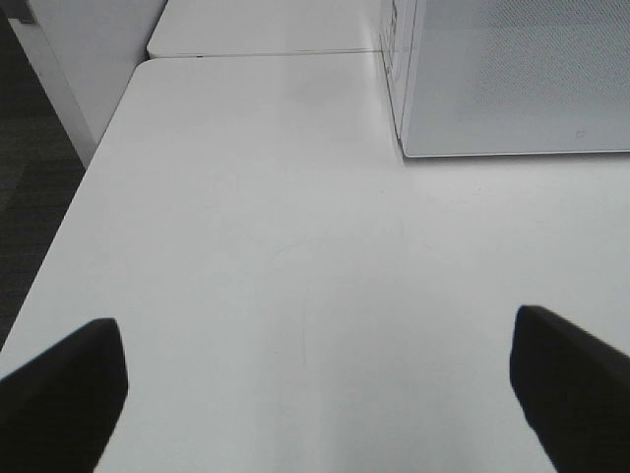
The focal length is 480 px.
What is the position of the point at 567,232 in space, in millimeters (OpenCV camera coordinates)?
(234, 16, 451)

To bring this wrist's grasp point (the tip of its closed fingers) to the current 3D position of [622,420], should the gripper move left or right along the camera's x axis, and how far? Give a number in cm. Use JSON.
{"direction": "right", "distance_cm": 5.2}

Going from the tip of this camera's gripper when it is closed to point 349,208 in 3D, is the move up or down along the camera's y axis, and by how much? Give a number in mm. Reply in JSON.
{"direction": "up", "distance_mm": 38}

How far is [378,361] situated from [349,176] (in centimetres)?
20.9

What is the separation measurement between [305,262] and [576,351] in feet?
1.16

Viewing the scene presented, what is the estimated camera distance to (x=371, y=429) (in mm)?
341

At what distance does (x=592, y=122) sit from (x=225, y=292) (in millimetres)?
387

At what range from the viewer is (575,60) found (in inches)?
16.97

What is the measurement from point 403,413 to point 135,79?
54.8 centimetres

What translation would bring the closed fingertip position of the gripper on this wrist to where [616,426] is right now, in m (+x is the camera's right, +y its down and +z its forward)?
(0.052, 0.004, -0.038)

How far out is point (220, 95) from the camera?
2.067 ft

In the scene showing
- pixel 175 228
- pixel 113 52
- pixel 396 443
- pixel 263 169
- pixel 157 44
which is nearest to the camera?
pixel 396 443

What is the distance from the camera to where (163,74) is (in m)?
0.67

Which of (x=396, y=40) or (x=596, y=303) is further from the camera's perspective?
(x=396, y=40)

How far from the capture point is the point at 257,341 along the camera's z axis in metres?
0.39

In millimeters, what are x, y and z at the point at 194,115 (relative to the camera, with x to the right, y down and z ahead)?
(-147, -123, 603)

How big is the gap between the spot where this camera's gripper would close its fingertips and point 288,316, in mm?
290

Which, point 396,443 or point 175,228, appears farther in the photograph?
point 175,228

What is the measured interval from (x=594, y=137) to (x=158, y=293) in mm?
448

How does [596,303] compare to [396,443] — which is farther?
[596,303]

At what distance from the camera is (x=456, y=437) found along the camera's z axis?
1.100 ft

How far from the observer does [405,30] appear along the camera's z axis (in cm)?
44.7

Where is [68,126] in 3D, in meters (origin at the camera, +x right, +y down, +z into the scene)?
(-0.275, -0.099, 0.551)

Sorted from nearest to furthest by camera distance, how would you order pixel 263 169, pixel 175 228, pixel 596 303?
pixel 596 303, pixel 175 228, pixel 263 169

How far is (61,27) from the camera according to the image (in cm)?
49.3

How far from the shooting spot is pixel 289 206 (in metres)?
0.49

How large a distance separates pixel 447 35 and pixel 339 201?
0.18 metres
